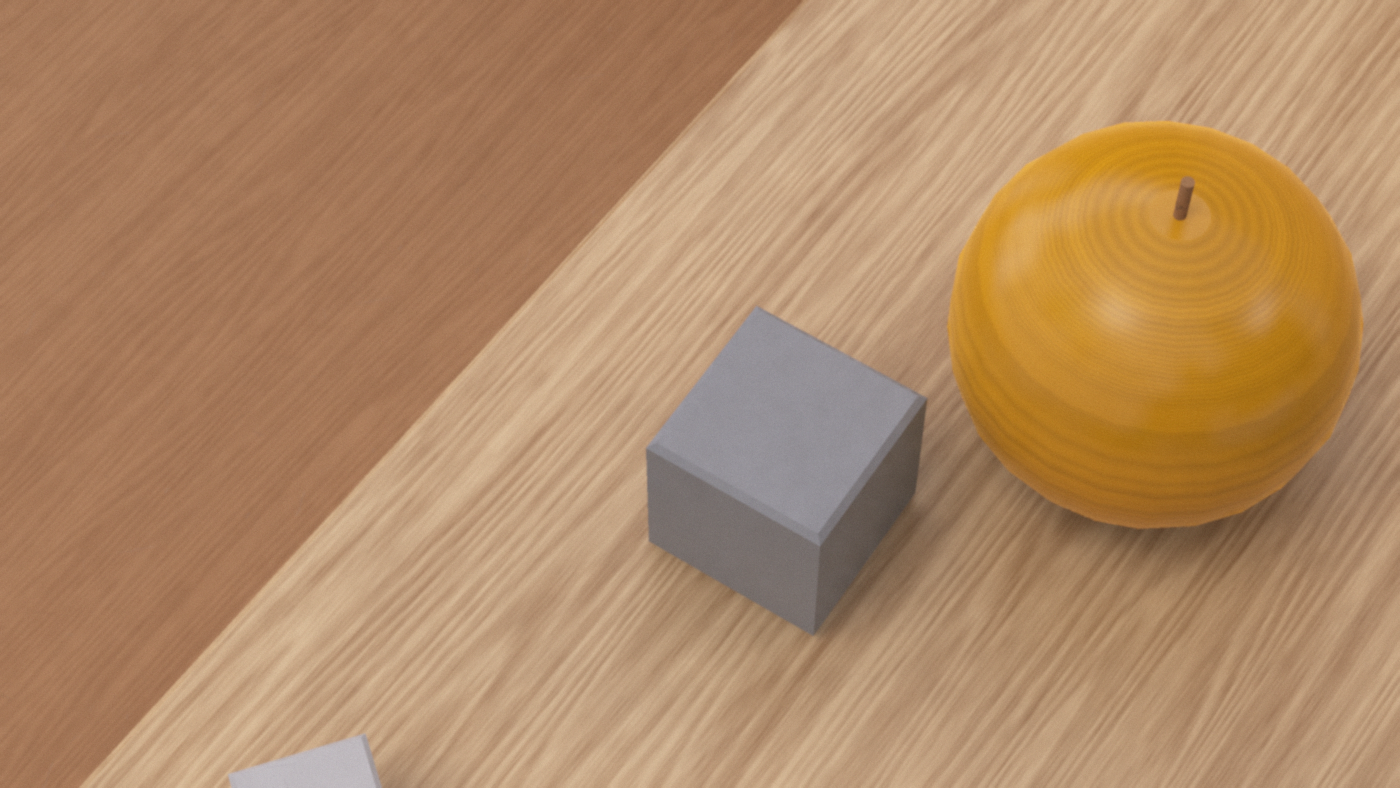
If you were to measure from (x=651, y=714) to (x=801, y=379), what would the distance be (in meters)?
0.071

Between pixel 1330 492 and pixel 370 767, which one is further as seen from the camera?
pixel 1330 492

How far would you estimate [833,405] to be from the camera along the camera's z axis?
21.37 inches

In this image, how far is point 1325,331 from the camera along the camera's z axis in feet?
1.728

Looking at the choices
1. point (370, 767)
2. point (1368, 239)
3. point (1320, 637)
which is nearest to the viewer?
point (370, 767)

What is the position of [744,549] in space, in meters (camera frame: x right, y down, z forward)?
(0.009, 0.030, 0.547)

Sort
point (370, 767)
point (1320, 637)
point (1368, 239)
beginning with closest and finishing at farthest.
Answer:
1. point (370, 767)
2. point (1320, 637)
3. point (1368, 239)

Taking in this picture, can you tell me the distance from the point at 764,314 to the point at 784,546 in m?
0.047

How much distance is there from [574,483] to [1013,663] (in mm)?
96

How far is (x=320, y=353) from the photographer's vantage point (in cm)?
146.0

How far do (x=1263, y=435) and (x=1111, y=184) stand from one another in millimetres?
54

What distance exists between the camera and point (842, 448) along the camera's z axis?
53.8cm

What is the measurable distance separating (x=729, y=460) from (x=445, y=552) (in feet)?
0.224

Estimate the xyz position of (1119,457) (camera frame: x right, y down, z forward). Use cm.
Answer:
(7.7, 1.2, 52.7)

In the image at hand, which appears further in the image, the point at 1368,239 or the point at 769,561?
the point at 1368,239

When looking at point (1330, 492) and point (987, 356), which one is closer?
point (987, 356)

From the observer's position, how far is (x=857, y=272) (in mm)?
606

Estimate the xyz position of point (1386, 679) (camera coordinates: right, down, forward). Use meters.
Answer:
(0.133, 0.055, 0.555)

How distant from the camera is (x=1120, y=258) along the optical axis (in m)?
0.521

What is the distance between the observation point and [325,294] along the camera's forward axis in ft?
4.854

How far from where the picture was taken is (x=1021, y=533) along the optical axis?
572 millimetres

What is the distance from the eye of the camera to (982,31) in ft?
2.103

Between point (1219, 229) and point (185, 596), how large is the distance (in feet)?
3.075
